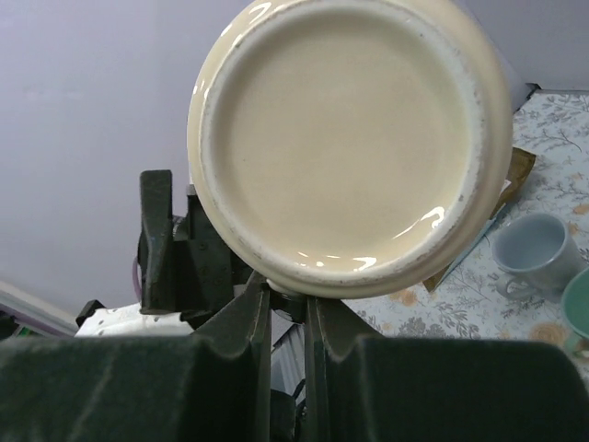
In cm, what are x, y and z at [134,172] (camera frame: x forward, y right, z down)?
(69.8, -31.0, -10.1)

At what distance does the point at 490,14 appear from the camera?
681 millimetres

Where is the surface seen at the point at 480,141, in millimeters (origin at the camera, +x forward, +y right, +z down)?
(87, 45, -20)

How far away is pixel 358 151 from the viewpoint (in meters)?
0.09

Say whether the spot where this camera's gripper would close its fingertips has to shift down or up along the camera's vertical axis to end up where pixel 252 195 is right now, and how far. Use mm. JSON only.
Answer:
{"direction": "up", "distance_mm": 27}

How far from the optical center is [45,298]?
2.450 ft

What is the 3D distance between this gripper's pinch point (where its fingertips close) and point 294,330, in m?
0.78

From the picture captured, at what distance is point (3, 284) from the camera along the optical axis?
717 mm

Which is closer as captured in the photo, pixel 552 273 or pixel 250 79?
pixel 250 79

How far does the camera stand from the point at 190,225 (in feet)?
0.90

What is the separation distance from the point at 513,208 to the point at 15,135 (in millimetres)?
881

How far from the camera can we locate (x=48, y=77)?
623 millimetres

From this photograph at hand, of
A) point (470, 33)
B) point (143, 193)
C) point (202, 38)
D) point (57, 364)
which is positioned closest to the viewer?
point (57, 364)

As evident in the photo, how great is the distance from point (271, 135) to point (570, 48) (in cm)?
74.7

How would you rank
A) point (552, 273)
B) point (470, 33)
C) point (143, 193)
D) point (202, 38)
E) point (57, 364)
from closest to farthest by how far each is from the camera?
1. point (57, 364)
2. point (470, 33)
3. point (143, 193)
4. point (552, 273)
5. point (202, 38)

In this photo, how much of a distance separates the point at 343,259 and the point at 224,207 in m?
0.04

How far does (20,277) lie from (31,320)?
9.0cm

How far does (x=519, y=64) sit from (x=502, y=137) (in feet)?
2.72

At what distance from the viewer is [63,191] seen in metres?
0.69

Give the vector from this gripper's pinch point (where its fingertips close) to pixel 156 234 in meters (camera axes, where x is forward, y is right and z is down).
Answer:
(0.070, -0.082, -0.013)

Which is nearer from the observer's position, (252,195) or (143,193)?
(252,195)

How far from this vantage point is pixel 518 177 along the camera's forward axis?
56.7 centimetres

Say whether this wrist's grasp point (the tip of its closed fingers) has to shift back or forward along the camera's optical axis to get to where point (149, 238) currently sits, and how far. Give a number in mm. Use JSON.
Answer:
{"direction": "forward", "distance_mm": 66}

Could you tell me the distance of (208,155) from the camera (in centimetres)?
9.5

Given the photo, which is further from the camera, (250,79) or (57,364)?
(250,79)

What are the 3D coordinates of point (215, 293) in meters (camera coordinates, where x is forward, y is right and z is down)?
(0.253, -0.055, 0.048)

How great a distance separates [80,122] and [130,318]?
42.9 cm
